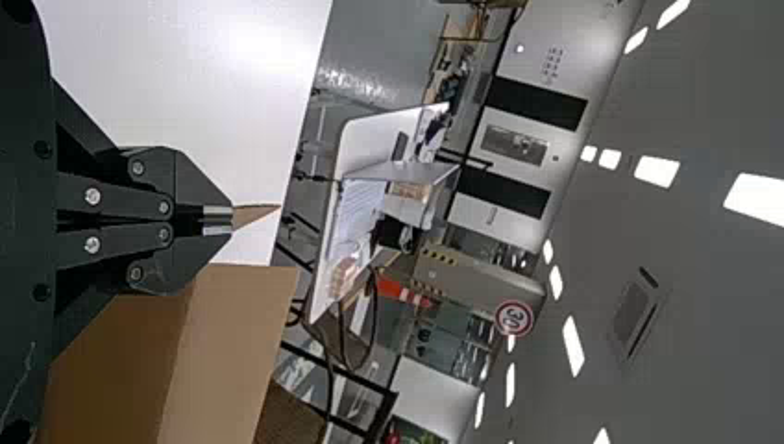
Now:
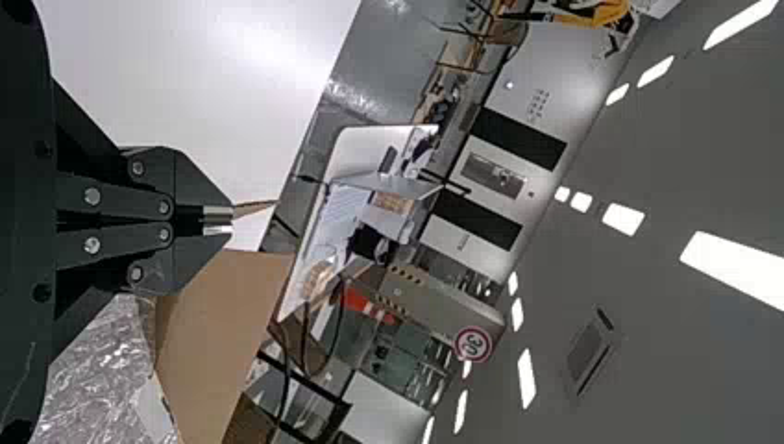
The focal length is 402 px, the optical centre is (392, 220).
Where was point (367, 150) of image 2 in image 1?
[375, 140]
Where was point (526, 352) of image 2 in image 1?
[569, 319]
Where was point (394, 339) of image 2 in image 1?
[435, 321]
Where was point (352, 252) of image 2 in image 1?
[376, 244]
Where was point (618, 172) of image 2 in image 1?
[646, 123]
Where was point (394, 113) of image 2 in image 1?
[403, 97]
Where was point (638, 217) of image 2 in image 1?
[673, 167]
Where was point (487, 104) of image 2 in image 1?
[498, 72]
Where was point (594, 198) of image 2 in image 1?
[623, 154]
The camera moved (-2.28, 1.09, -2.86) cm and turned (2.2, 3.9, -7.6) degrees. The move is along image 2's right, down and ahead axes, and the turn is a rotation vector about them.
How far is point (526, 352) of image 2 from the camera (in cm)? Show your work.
Same point in image 1: (569, 319)
Lens distortion: small
With the camera's turn undone = (569, 319) rotated by (-2.2, -3.9, 7.6) degrees = (524, 353)
Parallax in x = 524 - 526 = -2 px, too small to triangulate
Estimated depth: about 590.7 cm
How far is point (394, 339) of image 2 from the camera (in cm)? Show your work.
Same point in image 1: (435, 321)
Lens distortion: small
With the camera's turn undone = (435, 321) rotated by (-2.2, -3.9, 7.6) degrees = (393, 340)
Parallax in x = 393 - 394 = -1 px, too small to triangulate
Estimated depth: about 1035.5 cm
